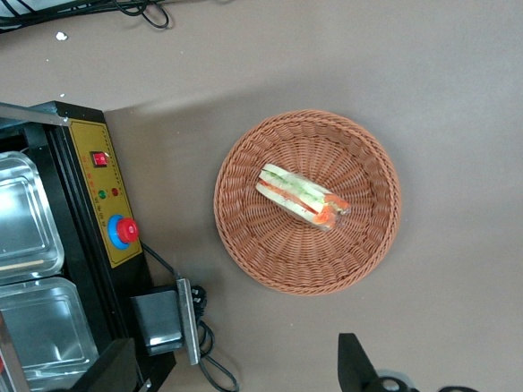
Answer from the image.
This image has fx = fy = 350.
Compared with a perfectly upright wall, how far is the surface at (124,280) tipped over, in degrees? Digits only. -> 3
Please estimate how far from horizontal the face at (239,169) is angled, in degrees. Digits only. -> 55
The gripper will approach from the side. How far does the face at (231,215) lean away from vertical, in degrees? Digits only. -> 35
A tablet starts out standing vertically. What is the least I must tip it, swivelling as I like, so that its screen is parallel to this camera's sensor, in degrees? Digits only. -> 78
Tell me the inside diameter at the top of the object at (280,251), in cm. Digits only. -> 27
